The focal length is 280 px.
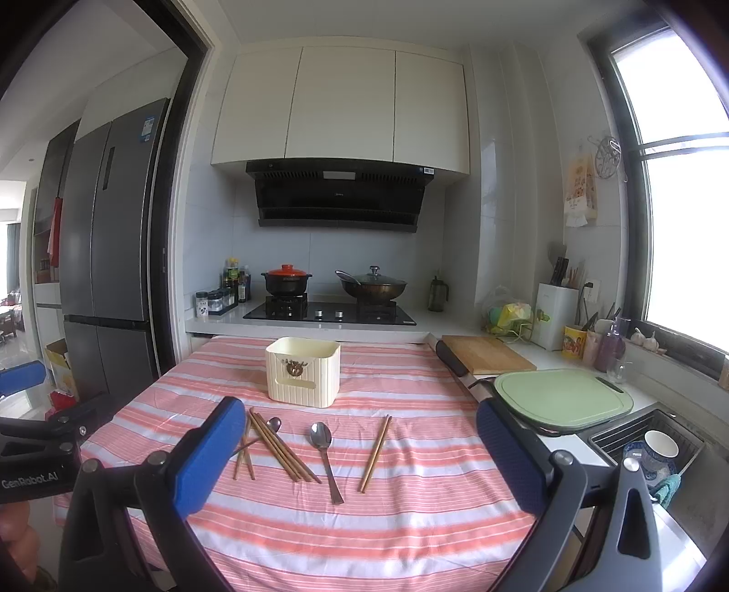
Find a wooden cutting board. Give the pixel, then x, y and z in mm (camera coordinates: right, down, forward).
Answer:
(488, 360), at (374, 133, 747)

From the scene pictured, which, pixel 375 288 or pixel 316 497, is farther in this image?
pixel 375 288

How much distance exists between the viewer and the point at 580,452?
1.094ft

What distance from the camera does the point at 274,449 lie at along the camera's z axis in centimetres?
44.8

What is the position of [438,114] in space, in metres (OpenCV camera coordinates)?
(0.392, -0.995, 1.089)

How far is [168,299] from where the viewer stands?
37.14 inches

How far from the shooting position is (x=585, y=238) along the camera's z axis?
2.617ft

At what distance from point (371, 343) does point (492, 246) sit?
0.695 metres

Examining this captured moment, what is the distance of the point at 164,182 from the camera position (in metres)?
0.834

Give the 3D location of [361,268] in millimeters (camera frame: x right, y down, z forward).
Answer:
(11, -267, 1616)

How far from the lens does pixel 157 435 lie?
0.413 m

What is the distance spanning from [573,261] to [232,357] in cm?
134.7

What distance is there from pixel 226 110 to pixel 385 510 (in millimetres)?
1645

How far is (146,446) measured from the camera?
371 mm

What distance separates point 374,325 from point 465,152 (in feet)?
3.157

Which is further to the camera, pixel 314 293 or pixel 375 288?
pixel 314 293

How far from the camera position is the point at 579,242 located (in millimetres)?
839

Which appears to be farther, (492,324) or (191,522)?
(492,324)
